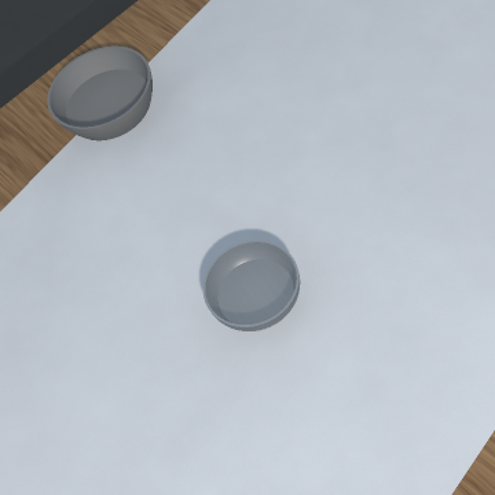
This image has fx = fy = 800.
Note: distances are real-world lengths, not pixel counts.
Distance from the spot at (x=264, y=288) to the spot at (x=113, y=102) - 17.7cm
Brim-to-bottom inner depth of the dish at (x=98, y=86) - 1.5cm
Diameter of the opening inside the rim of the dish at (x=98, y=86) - 6.5cm
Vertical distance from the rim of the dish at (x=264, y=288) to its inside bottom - 1.2cm
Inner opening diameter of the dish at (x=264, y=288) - 4.8cm
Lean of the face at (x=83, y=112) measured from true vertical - 90°
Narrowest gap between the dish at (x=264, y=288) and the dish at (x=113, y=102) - 12.0cm
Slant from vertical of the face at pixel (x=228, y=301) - 90°
